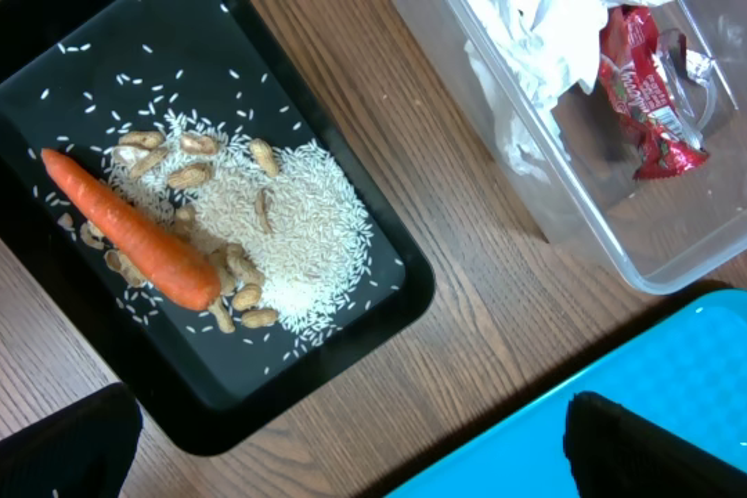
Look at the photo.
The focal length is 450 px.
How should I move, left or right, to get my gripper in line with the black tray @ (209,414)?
Left.
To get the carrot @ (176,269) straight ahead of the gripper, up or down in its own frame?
Down.
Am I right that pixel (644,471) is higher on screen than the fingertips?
No.
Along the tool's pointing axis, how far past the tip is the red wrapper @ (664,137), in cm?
17.5 cm.
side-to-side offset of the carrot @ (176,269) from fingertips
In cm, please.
10.4 cm left.
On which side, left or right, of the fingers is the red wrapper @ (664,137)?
Right.
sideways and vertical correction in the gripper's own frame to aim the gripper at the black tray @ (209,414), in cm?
9.9 cm left / 16.2 cm down.
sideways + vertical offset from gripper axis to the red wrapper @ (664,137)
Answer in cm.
16.9 cm right / 2.1 cm up.
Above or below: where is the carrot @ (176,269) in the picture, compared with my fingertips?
Above.
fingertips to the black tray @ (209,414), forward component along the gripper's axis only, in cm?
15.4 cm.
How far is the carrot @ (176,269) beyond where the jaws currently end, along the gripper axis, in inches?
6.3 in.
